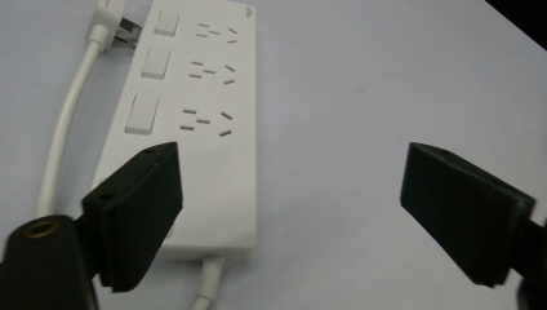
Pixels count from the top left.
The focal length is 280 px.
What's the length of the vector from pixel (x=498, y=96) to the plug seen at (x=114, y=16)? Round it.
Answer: 41cm
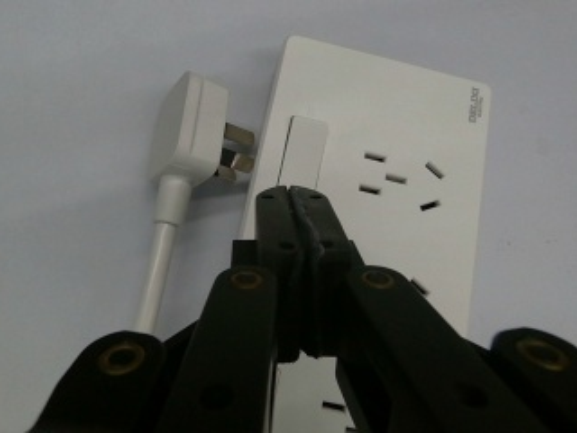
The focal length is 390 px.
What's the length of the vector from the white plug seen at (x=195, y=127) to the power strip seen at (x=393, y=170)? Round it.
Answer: 7cm
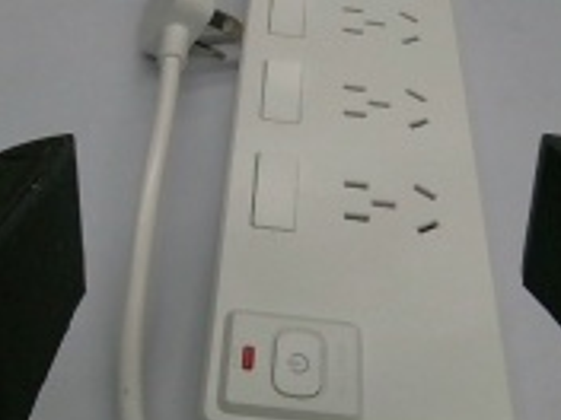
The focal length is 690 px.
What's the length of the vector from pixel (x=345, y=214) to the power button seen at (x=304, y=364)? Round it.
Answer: 5cm
